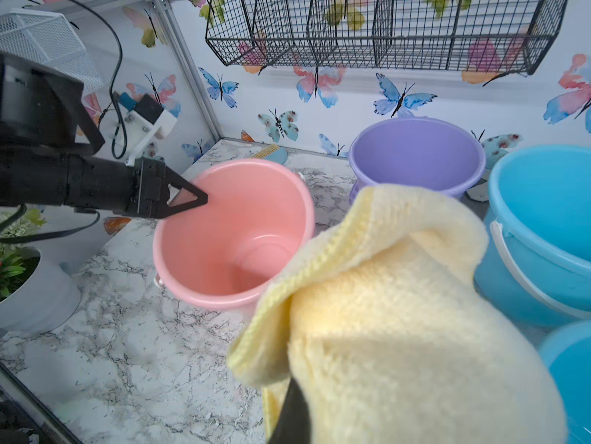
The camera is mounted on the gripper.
dist the surface at <201, 27> to the surface at <279, 191>	562 mm
the surface at <279, 191> z distance from camera	410 mm
farther from lens, the surface at <542, 118> or the surface at <201, 27>	the surface at <201, 27>
sensor-to-surface at <244, 229> distance	468 mm
the surface at <59, 379> depth from viewpoint	465 mm
the surface at <337, 339> z distance from camera	63 mm
